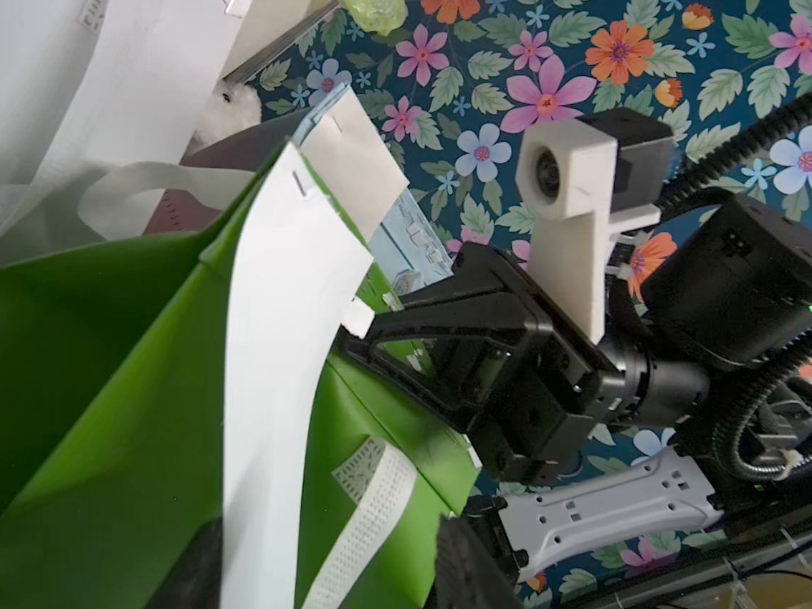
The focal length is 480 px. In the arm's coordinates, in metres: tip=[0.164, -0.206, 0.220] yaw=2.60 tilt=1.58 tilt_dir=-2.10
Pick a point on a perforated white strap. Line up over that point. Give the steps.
Perforated white strap: pixel (371, 524)
Where the gripper would land: (276, 574)
Gap right in the picture ≈ 0.083 m
Gap up in the picture ≈ 0.074 m
Picture right, in the arm's axes = (cos(yaw), sin(yaw)) = (cos(2.60), sin(2.60)) = (-0.857, 0.516)
Picture up, in the arm's axes = (-sin(yaw), cos(yaw)) = (-0.516, -0.857)
Move = gap right * picture right + gap up * picture up = 0.083 * (-0.857, 0.516) + 0.074 * (-0.516, -0.857) = (-0.109, -0.021) m
Target = tip + move = (0.164, -0.206) + (-0.109, -0.021) = (0.055, -0.227) m
Length of the move = sqrt((-0.109)^2 + (-0.021)^2) = 0.111 m
Lined up before moving (within 0.02 m)? 0.111 >= 0.02, so no
